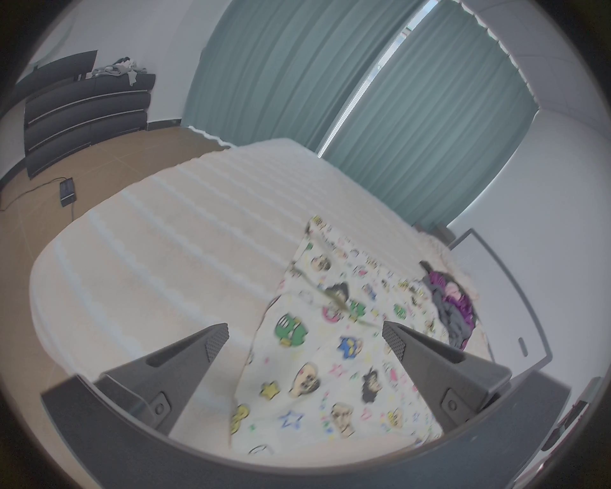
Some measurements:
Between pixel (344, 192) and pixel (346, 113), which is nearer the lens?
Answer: Pixel (344, 192).
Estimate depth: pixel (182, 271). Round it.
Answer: 8 inches.
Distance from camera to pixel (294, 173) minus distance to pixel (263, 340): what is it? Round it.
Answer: 18 inches.
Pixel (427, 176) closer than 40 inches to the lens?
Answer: No.
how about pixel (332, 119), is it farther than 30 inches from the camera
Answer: Yes.
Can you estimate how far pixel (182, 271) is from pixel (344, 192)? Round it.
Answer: 33 inches.
